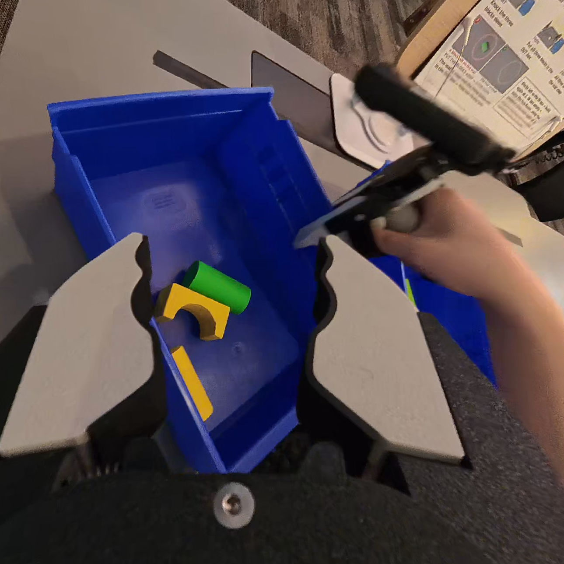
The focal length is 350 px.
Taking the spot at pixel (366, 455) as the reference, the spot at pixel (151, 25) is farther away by 31.1 cm.
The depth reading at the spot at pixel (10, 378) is 6.5 cm.
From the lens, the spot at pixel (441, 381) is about 7.9 cm away.
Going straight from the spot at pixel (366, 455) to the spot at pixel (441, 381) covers 2.3 cm.
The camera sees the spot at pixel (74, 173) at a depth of 20.4 cm.
